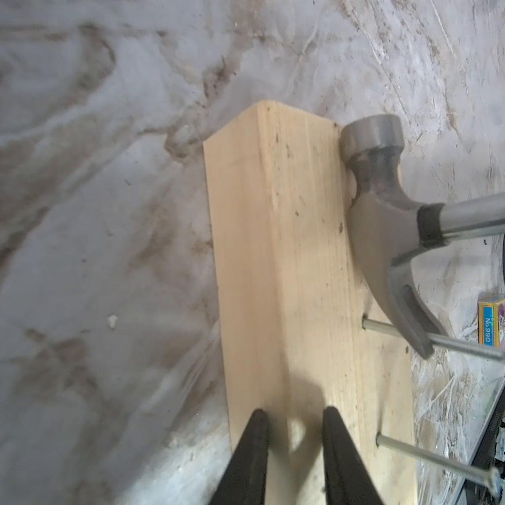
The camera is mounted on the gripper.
the pale wood block located at (289, 262) relative to gripper	Left 2 mm / up 48 mm / forward 16 mm.
the small coloured box located at (496, 319) side-to-side offset	Right 229 mm.
end effector to the small coloured box located at (496, 319) axial	196 mm.
